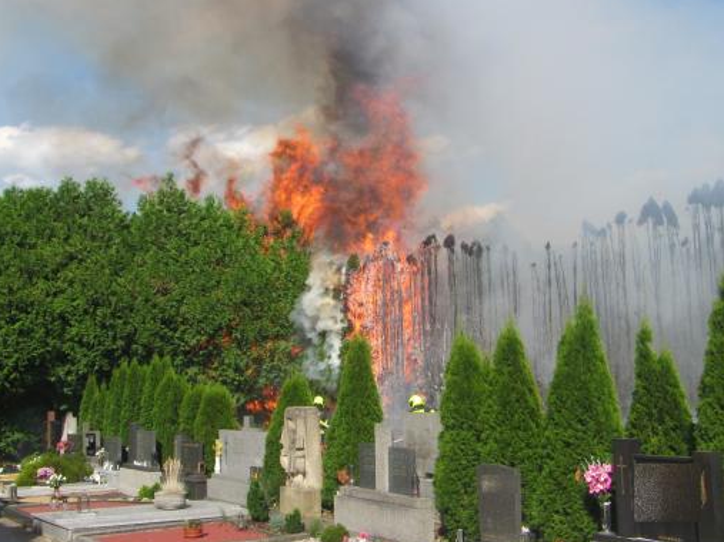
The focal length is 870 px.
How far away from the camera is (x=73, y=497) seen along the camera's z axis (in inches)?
974

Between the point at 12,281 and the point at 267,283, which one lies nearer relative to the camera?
the point at 12,281

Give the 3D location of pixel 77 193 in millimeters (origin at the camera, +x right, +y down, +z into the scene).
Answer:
(-13420, -3674, 40897)

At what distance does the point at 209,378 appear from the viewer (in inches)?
1574

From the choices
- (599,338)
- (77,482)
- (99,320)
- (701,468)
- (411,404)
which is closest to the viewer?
(701,468)

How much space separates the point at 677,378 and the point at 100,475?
21.6 metres

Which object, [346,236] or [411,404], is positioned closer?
[411,404]

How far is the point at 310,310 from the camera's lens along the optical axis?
5267 centimetres

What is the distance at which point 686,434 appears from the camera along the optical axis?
41.6 ft

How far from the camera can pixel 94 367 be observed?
37223 millimetres

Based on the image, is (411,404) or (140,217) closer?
(411,404)

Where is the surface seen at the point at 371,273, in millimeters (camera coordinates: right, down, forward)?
(598, 129, 52483)

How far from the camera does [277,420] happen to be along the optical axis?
73.2 feet

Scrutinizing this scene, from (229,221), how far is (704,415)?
113ft

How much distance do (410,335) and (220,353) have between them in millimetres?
12194

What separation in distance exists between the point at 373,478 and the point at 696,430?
7430mm

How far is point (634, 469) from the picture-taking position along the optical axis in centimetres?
1208

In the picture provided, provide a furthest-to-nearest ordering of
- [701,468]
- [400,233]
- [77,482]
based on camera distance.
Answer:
[400,233], [77,482], [701,468]

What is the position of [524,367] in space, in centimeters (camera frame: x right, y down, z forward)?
(287, 170, 1539)

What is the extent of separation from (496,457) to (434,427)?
4.74m

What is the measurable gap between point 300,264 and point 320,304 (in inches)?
339

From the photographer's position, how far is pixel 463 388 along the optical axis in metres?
16.5

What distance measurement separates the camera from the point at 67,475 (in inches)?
1159
